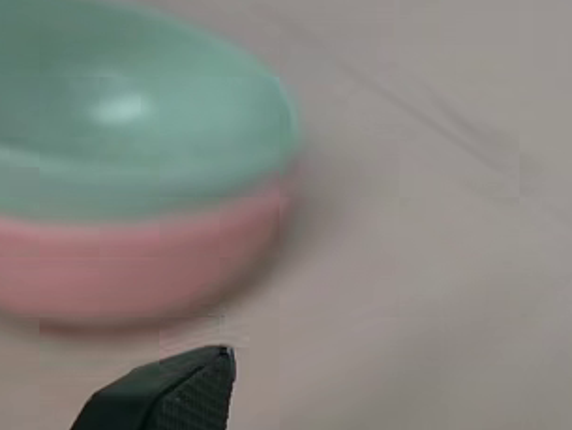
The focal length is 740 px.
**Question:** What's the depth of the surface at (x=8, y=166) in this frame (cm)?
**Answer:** ~19.3 cm.

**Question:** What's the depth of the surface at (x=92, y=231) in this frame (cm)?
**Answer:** ~20.4 cm.

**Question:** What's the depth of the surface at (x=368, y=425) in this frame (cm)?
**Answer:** ~22.3 cm.

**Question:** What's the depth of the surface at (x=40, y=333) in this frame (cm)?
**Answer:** ~23.6 cm.

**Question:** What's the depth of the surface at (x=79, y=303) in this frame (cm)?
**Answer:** ~22.2 cm.

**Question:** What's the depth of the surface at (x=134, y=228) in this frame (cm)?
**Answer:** ~20.7 cm.

